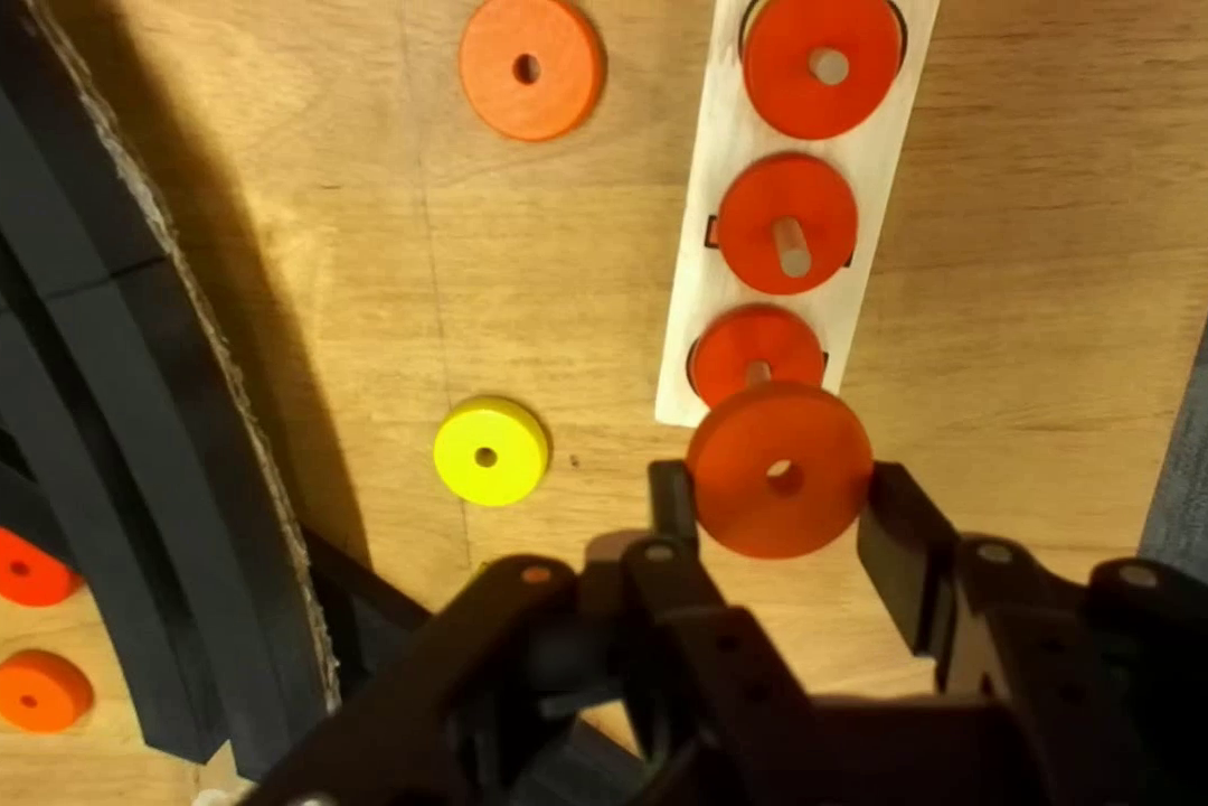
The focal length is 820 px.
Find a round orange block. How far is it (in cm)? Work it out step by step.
Location: (773, 525)
Endpoints: (689, 470), (871, 470)
Span in the image = 871 - 689 = 182 px
True span: about 3.6 cm
Depth = focal length * true span / span in the image = 820 * 3.6 / 182 = 16.2 cm
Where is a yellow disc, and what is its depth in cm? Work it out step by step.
Location: (491, 451)
Endpoints: (434, 451), (548, 451)
Span in the image = 548 - 434 = 114 px
True span: about 3.8 cm
Depth = focal length * true span / span in the image = 820 * 3.8 / 114 = 27.3 cm
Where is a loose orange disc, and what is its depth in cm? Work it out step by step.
Location: (530, 69)
Endpoints: (460, 70), (603, 70)
Span in the image = 603 - 460 = 143 px
True span: about 3.8 cm
Depth = focal length * true span / span in the image = 820 * 3.8 / 143 = 21.8 cm
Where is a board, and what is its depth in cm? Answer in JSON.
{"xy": [682, 376], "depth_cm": 26.0}
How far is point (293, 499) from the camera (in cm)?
29.5
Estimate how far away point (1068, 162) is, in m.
0.225
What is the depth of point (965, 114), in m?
0.222
